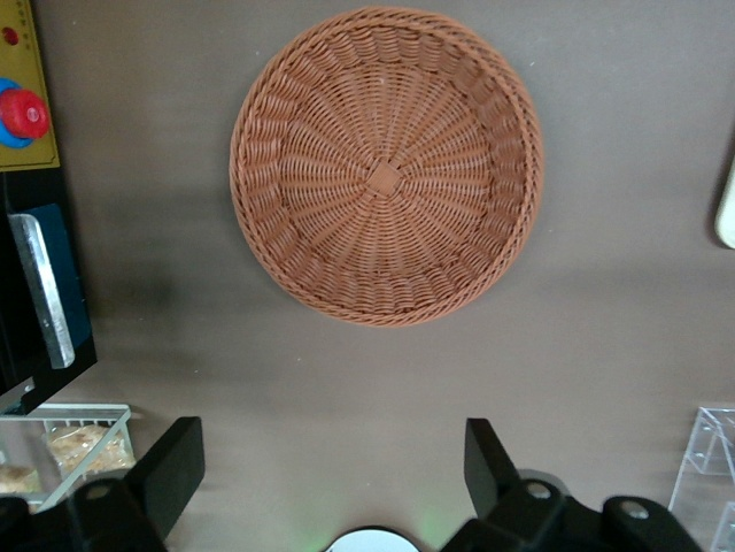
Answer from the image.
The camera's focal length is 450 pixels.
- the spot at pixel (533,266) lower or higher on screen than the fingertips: higher
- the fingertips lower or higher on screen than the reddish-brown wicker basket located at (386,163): lower
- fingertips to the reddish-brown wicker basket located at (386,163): 338 millimetres
